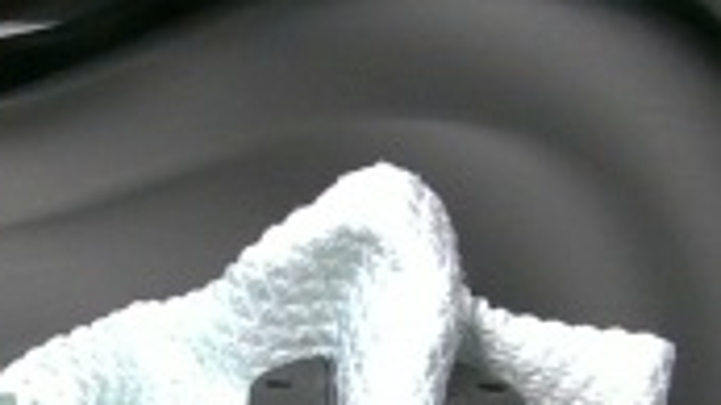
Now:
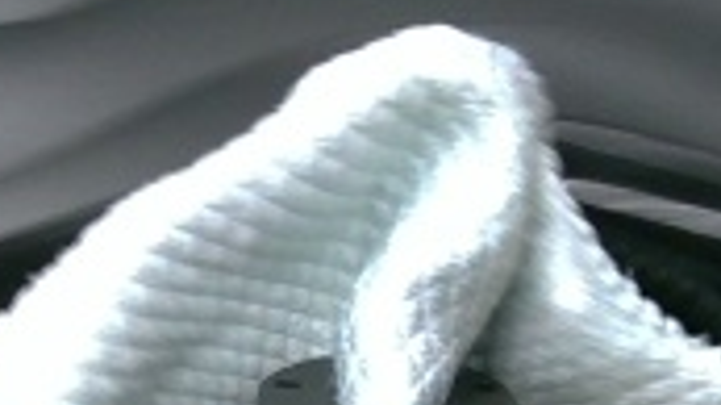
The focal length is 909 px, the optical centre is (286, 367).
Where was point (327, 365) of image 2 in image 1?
moved
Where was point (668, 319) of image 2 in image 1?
moved
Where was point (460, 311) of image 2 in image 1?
moved
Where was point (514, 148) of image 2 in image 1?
moved
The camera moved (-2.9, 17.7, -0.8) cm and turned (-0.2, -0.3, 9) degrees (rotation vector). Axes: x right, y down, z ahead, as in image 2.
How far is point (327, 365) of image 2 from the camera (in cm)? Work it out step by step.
Same point in image 1: it moved, so can't triangulate
Estimated depth ≈ 9.2 cm
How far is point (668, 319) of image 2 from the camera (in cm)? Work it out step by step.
Same point in image 1: it moved, so can't triangulate
Estimated depth ≈ 9.4 cm
